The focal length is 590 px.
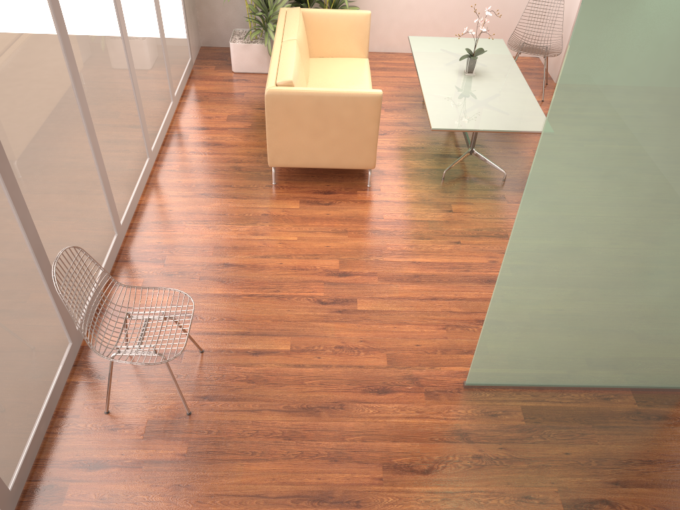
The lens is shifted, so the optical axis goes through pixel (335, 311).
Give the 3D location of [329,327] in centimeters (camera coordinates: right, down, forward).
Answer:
(-4, 10, 369)

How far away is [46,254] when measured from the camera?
3.05m

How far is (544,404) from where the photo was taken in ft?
10.9

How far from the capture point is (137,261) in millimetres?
4072

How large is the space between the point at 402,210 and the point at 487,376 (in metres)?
1.77

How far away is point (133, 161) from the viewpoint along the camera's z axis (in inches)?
174

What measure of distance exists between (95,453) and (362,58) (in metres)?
4.41

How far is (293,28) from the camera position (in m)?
5.02

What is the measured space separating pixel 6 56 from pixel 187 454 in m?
2.05

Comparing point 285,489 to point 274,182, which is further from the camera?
point 274,182

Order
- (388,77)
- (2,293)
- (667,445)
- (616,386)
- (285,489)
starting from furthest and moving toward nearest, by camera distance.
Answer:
(388,77) > (616,386) > (667,445) > (285,489) > (2,293)

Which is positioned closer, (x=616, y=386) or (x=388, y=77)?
(x=616, y=386)

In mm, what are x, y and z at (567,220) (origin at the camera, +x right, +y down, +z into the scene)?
(1012, -401, 2559)

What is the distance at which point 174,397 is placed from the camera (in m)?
3.27

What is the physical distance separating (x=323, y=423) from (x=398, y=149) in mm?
3011

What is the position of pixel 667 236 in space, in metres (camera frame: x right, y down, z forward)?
(1.49, -0.34, 2.63)

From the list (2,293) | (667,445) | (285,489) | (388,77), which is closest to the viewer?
(2,293)

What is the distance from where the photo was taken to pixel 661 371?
10.8ft

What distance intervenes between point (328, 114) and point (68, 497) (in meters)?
3.09

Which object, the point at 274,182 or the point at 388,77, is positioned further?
the point at 388,77

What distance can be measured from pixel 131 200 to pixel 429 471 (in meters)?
2.94

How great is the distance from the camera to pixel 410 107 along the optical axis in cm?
588

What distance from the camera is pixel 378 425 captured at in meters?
3.19
